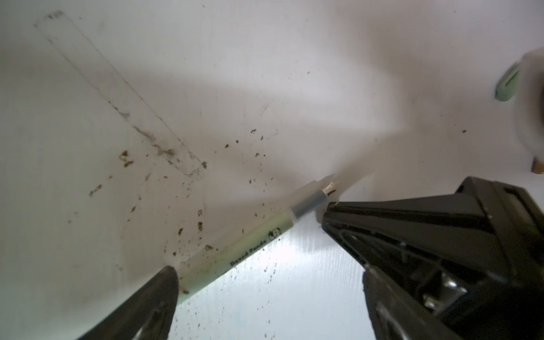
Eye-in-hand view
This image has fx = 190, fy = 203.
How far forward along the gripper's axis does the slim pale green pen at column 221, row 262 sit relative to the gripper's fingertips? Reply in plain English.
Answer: Only counting the approach direction, the slim pale green pen at column 221, row 262 is forward of the fingertip plane by 1.7 cm.
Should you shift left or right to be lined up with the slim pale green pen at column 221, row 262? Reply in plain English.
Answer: Aligning the TCP with the slim pale green pen at column 221, row 262 requires a shift to the left.
